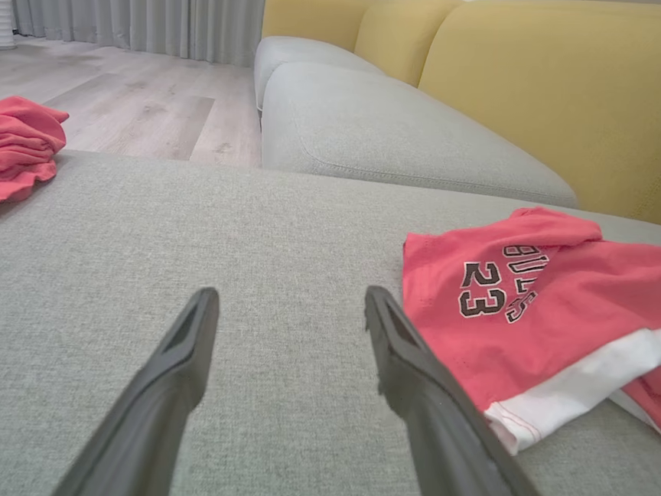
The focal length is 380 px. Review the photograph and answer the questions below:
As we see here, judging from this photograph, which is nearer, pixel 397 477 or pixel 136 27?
pixel 397 477

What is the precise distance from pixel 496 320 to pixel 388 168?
0.43 meters

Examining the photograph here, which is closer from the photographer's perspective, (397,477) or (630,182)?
(397,477)

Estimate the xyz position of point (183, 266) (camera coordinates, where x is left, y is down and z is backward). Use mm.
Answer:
(94, 12, -229)

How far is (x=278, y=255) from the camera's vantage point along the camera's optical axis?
0.26 meters

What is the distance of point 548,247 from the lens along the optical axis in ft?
0.82

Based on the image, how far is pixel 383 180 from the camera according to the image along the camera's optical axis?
629mm

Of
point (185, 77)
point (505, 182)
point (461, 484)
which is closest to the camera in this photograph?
point (461, 484)

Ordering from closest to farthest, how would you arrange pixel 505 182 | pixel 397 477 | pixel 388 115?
1. pixel 397 477
2. pixel 505 182
3. pixel 388 115

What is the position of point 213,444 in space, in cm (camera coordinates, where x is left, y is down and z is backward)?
(4.9, 8.2, -14.7)

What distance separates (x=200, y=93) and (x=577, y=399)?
7.955 feet

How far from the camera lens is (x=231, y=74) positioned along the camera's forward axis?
2.88 meters

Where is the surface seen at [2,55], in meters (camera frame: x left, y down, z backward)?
(2.113, -1.260, -2.188)

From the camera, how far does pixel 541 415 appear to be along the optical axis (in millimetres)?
187

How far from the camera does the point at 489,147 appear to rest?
0.79 metres

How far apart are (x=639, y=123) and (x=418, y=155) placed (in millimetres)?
399

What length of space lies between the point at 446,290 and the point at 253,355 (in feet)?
0.39

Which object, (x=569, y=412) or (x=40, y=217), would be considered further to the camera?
(x=40, y=217)

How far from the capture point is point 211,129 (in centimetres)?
168.5

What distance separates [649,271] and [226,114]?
199.0 cm

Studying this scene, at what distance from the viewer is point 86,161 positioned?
13.74 inches

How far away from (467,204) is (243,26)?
11.321 feet

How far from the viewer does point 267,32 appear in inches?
99.98
